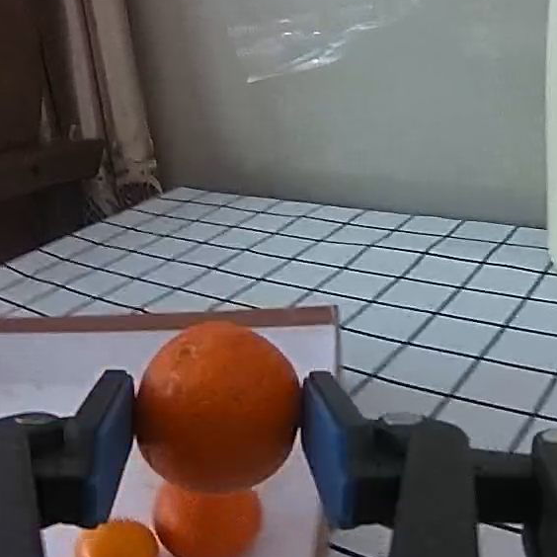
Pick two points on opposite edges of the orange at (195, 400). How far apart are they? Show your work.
Physical size: about 3.0 cm
Endpoints: (139, 384), (295, 431)
Size in pixels = sqrt((295 - 139)^2 + (431 - 384)^2) = 163 px
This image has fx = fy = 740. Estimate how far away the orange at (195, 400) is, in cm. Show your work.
Distance from the camera = focal length * physical size / size in pixels = 740 * 3.0 / 163 = 13.6 cm
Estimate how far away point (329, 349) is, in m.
0.375
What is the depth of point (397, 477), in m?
0.093
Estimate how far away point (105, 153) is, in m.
0.833
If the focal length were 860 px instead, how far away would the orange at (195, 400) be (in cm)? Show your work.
Distance from the camera = focal length * physical size / size in pixels = 860 * 3.0 / 163 = 15.8 cm
